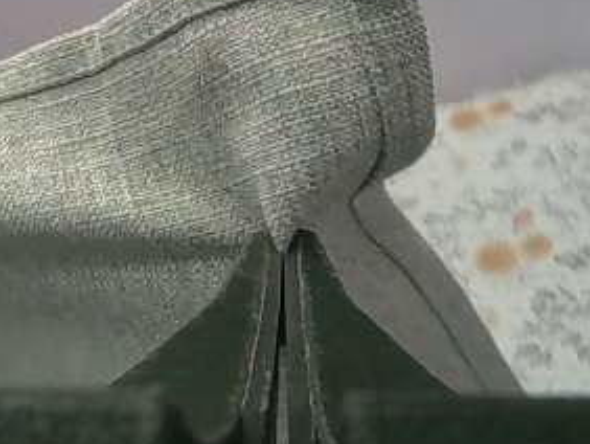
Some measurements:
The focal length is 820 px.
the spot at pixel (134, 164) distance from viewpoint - 15.6 cm
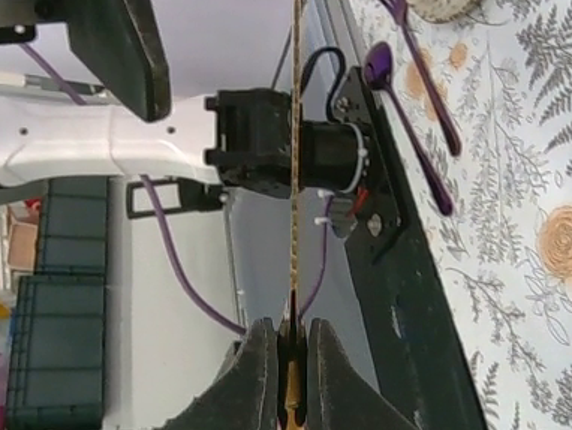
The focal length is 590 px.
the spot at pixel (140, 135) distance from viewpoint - 48.4 cm
